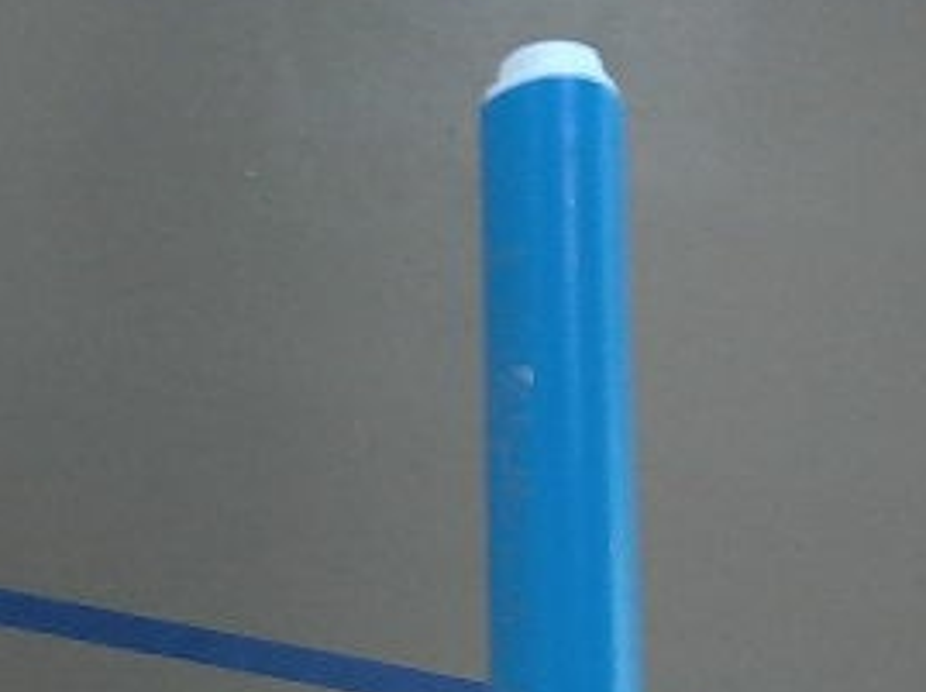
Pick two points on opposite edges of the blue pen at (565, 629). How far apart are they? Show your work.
True size ≈ 1.4 cm
Opposite edges: (489, 631), (637, 629)
Apparent size = √((637 - 489)² + (631 - 629)²) = 148 px
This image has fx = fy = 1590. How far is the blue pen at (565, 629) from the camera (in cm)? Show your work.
Distance = focal length × true size / apparent size = 1590 × 1.4 / 148 = 15.0 cm
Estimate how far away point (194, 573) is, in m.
0.452
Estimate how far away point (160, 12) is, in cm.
47.8
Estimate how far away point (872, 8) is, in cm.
49.5
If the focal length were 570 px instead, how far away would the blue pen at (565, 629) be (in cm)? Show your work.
Distance = focal length × true size / apparent size = 570 × 1.4 / 148 = 5.4 cm
